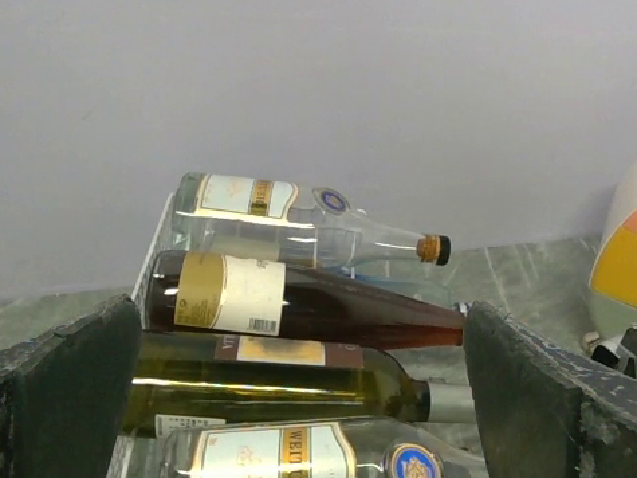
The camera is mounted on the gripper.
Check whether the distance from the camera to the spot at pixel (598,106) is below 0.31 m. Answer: No
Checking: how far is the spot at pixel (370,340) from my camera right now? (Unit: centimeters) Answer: Close to 47.6 cm.
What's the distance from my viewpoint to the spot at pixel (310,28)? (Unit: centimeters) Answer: 57.4 cm.
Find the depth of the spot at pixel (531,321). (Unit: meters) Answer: Its depth is about 0.703 m.
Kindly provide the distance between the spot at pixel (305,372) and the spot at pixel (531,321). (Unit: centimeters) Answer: It comes to 41.4 cm.
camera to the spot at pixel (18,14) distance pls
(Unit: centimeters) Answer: Looks like 50.1 cm.
